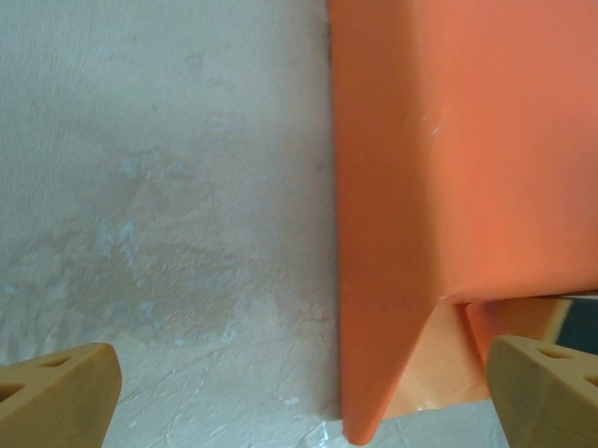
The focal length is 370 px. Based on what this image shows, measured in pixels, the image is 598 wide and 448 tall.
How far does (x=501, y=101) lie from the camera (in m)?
0.160

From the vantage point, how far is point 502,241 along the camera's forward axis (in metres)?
0.145

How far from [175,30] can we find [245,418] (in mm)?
184

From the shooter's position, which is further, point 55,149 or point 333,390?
point 333,390

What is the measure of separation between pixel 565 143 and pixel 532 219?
0.051 meters

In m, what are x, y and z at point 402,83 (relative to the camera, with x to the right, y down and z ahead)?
(0.044, -0.059, 0.155)

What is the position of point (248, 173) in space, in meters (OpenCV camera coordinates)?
(-0.025, -0.025, 0.182)

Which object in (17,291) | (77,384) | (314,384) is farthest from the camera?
(314,384)

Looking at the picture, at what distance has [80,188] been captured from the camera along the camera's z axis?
0.148 meters

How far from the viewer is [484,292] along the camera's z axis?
151mm

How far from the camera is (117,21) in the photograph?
16.4cm

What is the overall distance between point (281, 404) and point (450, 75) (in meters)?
0.162

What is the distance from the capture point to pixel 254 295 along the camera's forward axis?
17.4 cm

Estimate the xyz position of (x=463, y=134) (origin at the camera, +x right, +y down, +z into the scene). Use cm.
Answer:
(6.5, -3.5, 14.6)

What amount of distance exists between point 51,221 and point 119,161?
36 mm

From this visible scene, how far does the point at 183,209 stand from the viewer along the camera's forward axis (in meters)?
0.165

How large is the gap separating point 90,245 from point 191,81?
8.9cm

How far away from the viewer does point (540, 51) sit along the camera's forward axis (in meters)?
0.177

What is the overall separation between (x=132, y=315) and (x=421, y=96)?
0.147 m

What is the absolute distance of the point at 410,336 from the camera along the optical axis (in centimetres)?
14.2

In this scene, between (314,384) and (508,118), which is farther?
(314,384)

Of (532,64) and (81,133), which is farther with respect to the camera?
(532,64)

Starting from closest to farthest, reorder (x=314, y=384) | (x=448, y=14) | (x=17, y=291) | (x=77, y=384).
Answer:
(x=77, y=384) → (x=17, y=291) → (x=448, y=14) → (x=314, y=384)
